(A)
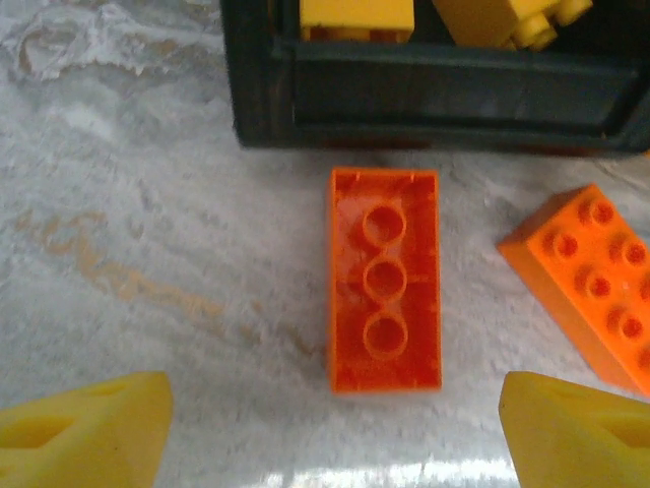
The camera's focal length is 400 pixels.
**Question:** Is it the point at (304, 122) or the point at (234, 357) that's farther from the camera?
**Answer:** point at (234, 357)

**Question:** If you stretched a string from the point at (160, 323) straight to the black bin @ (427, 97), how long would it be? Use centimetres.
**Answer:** 10.6

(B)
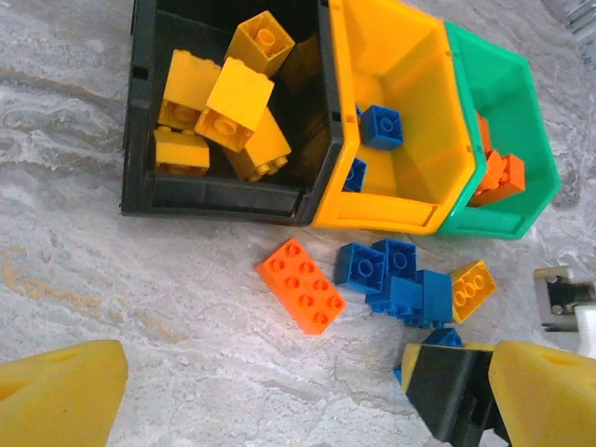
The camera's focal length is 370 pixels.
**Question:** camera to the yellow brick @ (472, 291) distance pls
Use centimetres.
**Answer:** 32.9

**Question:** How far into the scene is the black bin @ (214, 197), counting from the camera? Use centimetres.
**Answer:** 22.0

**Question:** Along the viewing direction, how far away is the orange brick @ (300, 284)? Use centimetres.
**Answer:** 24.7

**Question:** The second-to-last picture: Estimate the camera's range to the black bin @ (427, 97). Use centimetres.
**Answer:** 10.4

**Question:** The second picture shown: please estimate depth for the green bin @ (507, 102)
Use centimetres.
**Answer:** 37.6

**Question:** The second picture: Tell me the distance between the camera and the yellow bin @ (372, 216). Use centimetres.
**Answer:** 27.4

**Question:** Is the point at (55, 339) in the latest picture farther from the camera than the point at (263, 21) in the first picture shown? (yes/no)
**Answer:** yes

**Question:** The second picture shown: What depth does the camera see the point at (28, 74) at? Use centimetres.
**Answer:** 22.3

